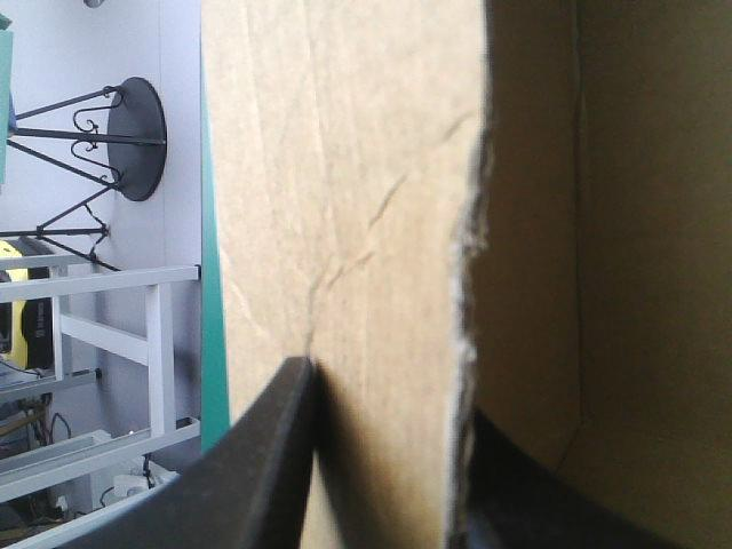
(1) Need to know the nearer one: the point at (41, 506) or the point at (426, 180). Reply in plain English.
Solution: Going with the point at (426, 180).
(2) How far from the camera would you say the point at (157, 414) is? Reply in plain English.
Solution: It's roughly 1.66 m from the lens.
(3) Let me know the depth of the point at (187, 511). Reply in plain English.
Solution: I'd say 0.06 m.
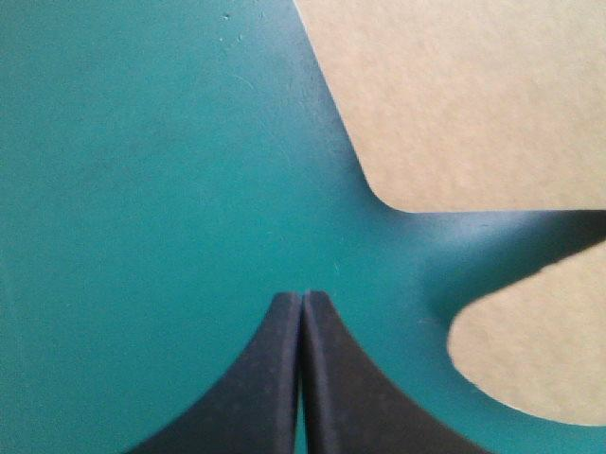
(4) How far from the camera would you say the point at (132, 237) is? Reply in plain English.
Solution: It's roughly 0.25 m from the lens.
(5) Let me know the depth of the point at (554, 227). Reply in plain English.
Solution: I'd say 0.21 m.
